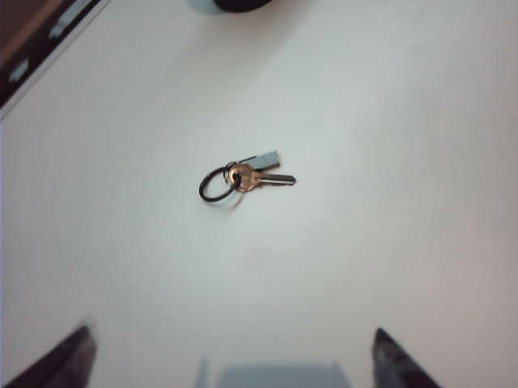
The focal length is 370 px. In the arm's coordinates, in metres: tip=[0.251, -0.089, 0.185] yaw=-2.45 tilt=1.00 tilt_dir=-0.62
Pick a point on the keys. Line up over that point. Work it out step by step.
Keys: at (244, 180)
Where the gripper would land: (343, 359)
Gap right in the image ≈ -0.067 m
Gap up in the image ≈ 0.129 m
Image right, in the arm's axes = (cos(yaw), sin(yaw)) = (cos(-2.45), sin(-2.45)) = (-0.770, -0.638)
Image up, in the arm's axes = (-sin(yaw), cos(yaw)) = (0.638, -0.770)
Move = gap right × image right + gap up × image up = -0.067 × (-0.770, -0.638) + 0.129 × (0.638, -0.770) = (0.134, -0.057) m
Target = tip + move = (0.251, -0.089) + (0.134, -0.057) = (0.385, -0.146) m
Distance to move = √(0.134² + (-0.057)²) = 0.146 m
Lined up before the move (within 0.02 m)? 0.146 ≥ 0.02, so no
